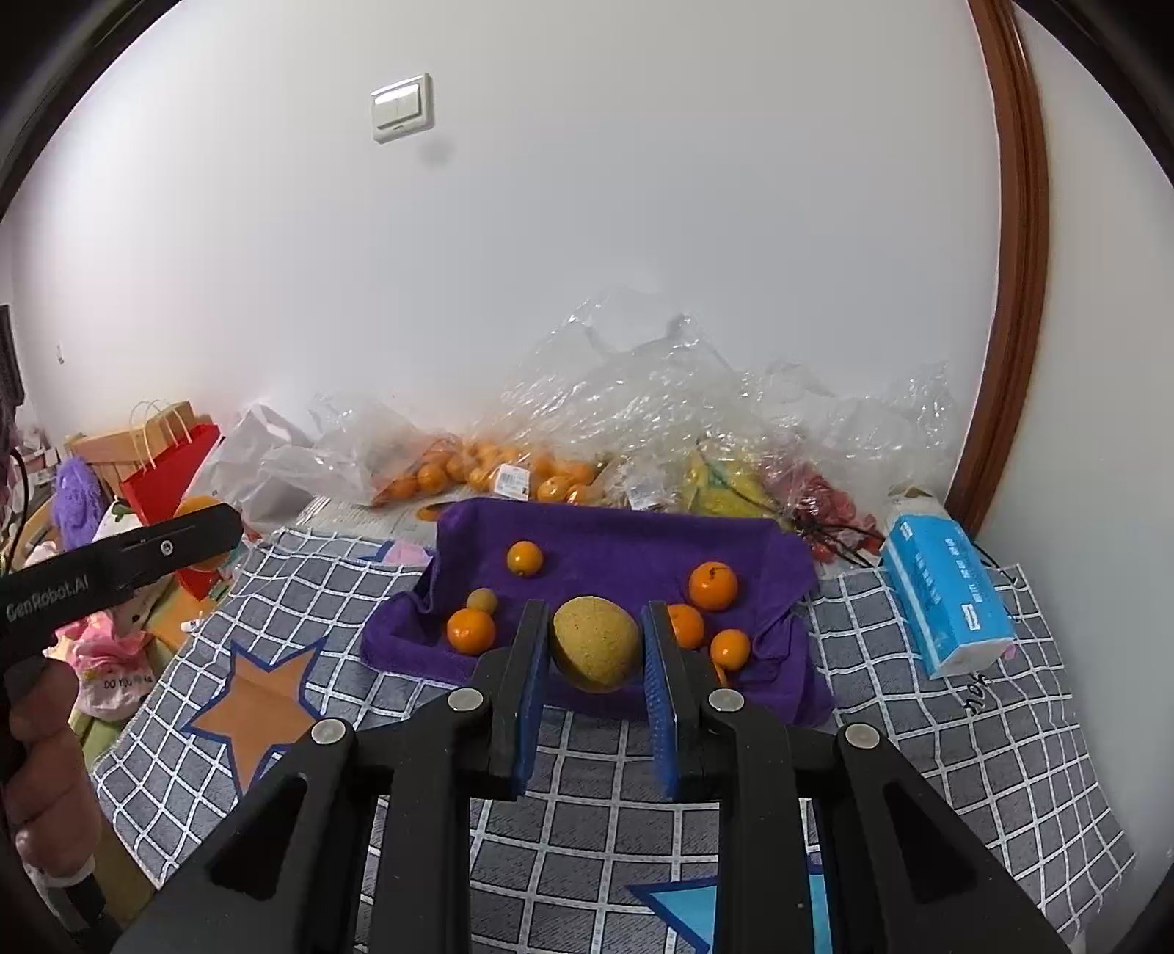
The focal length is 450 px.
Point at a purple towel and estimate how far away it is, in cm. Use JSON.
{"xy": [625, 558], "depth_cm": 44.7}
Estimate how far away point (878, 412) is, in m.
0.476
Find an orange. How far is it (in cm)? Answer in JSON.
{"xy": [711, 584], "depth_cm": 37.1}
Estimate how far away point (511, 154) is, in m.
0.405
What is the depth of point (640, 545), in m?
0.457
